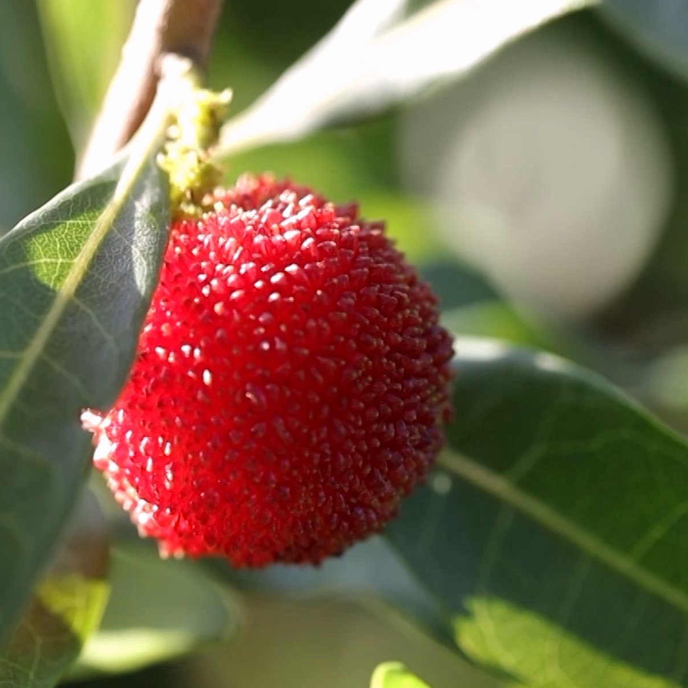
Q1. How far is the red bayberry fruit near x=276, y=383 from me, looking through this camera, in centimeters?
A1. About 16.7 centimeters.

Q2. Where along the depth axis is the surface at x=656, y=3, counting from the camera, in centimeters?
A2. About 20.3 centimeters.

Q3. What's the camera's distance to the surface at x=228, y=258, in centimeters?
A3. About 17.1 centimeters.

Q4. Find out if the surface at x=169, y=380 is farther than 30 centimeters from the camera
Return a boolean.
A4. False

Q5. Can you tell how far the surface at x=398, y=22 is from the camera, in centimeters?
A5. About 20.7 centimeters.

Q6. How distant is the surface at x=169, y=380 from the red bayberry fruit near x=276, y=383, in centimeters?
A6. About 0.8 centimeters.

